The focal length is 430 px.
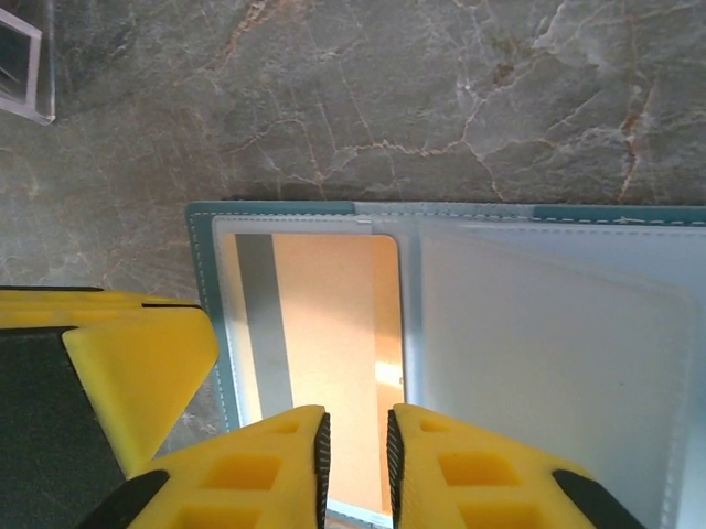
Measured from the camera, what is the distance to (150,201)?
0.154m

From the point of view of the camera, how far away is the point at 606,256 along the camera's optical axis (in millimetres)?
86

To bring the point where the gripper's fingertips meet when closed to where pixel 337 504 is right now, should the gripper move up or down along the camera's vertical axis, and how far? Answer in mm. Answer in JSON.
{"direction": "down", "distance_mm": 44}

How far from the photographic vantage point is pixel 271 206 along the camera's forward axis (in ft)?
0.411

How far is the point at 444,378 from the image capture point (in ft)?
0.364

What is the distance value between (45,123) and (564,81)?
18.6 cm

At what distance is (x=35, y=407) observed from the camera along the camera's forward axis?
81mm

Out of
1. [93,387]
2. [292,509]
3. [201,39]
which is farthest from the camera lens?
[201,39]

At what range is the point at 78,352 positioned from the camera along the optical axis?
8.4 centimetres

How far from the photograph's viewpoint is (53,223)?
0.189m

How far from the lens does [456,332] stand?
4.16 inches

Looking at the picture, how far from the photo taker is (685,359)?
0.273 ft

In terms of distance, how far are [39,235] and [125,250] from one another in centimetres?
6.3

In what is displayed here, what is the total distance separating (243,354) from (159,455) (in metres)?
0.093

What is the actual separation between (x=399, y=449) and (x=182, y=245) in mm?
110

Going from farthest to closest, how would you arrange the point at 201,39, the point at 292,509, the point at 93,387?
the point at 201,39 → the point at 93,387 → the point at 292,509

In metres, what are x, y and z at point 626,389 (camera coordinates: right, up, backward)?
(0.057, -0.027, -0.091)

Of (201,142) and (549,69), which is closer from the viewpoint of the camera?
(549,69)

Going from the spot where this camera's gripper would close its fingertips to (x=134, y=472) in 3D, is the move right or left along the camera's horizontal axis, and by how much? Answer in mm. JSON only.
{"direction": "left", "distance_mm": 48}

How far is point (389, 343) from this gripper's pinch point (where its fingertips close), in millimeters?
27

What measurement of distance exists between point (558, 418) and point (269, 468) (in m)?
0.068

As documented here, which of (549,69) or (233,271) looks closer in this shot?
(549,69)

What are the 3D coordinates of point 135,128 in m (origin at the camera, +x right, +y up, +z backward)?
(-0.077, 0.046, -0.147)

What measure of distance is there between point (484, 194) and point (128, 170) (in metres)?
0.127

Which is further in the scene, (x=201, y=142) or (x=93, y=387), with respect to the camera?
(x=201, y=142)

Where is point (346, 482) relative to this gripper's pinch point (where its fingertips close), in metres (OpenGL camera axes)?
(-0.004, -0.035, -0.043)

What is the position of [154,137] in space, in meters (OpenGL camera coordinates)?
(-0.068, 0.042, -0.144)
